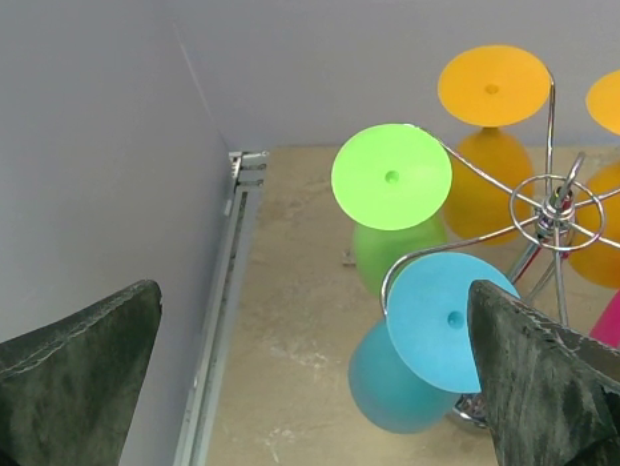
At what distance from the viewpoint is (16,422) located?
0.283ft

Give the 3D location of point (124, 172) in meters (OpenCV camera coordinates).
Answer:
(-0.186, -0.061, 0.528)

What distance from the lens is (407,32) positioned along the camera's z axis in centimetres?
60.9

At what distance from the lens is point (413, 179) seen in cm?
31.8

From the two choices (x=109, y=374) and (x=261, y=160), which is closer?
(x=109, y=374)

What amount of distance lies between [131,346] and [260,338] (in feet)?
1.717

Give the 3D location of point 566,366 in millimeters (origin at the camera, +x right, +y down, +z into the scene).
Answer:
(43, 22, 85)

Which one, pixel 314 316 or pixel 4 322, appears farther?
pixel 314 316

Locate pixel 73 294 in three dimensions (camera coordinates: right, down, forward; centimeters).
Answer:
(-19.9, 5.2, 45.2)

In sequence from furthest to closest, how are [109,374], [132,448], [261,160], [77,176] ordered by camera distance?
[261,160] > [132,448] > [77,176] > [109,374]

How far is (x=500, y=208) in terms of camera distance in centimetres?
41.9

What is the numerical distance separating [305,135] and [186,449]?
1.466 ft

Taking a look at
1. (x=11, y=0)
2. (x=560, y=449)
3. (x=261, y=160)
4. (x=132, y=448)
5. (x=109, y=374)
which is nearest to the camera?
(x=560, y=449)

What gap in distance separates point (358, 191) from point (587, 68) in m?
0.475

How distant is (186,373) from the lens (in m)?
0.666

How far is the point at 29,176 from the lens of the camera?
398 millimetres

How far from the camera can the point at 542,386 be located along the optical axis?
95mm

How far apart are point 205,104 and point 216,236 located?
189mm

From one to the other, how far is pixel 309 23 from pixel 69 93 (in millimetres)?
298

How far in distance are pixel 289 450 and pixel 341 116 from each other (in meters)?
0.440

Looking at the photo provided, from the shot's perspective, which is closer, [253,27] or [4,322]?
[4,322]

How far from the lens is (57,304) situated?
1.415ft

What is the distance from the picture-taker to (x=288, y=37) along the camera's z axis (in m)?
0.634
